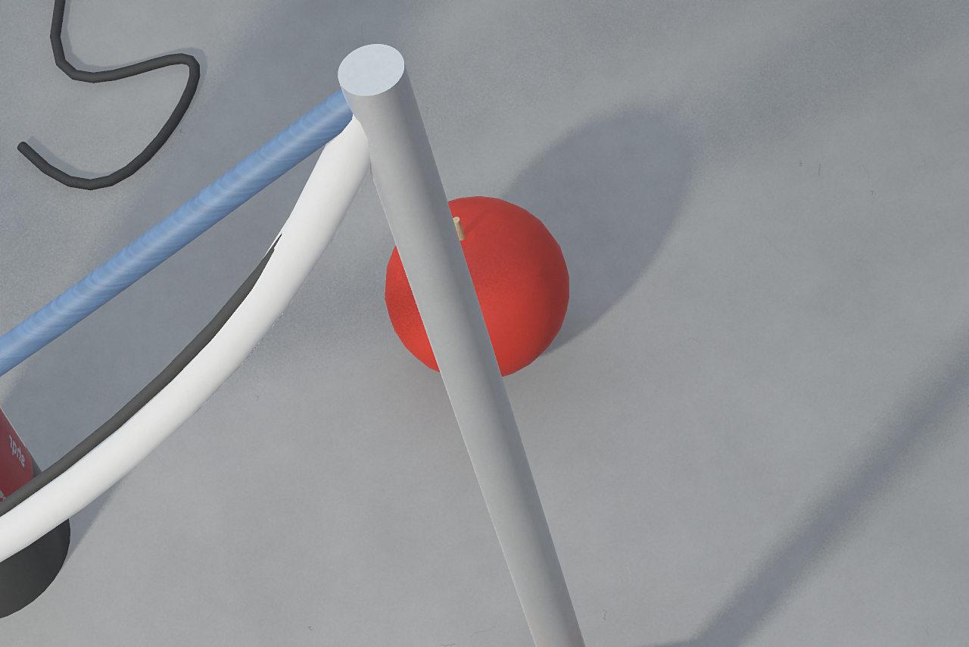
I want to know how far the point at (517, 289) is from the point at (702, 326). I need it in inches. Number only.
3.1

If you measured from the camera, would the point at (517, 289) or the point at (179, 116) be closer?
point at (517, 289)

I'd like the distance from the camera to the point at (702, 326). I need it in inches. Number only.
32.3

